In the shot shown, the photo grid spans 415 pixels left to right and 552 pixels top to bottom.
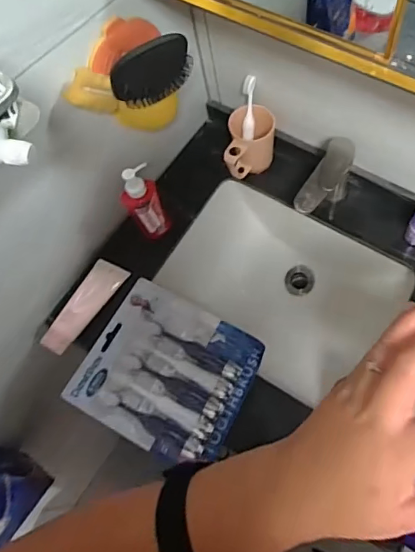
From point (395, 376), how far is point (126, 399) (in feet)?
1.735

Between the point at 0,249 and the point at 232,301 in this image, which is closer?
the point at 0,249

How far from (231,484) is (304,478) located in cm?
5.4

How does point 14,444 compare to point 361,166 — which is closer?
point 361,166

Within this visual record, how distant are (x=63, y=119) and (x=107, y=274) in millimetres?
288

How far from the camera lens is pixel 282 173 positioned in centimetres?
86.6

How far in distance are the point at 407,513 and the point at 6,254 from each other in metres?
0.579

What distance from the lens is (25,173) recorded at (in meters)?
0.636

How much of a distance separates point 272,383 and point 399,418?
0.449 meters

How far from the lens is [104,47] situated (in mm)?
580

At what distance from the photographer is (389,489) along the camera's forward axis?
0.315 m

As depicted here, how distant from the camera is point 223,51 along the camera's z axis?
731 mm

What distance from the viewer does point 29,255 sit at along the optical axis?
74.8 cm

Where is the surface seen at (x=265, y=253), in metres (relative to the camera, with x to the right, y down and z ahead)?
(0.116, -0.050, 0.912)

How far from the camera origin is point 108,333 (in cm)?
80.8

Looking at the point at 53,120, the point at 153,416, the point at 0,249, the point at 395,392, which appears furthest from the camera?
the point at 153,416

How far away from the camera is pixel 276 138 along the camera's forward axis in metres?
0.817

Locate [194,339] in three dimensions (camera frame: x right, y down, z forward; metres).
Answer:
(-0.011, 0.084, 0.782)

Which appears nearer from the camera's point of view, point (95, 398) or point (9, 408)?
point (95, 398)

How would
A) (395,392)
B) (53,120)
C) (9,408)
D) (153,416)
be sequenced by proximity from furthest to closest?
(9,408), (153,416), (53,120), (395,392)

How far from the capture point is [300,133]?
0.784m

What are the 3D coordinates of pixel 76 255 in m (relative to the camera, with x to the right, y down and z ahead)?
(-0.202, -0.048, 0.827)

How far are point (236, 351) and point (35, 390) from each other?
0.429 metres
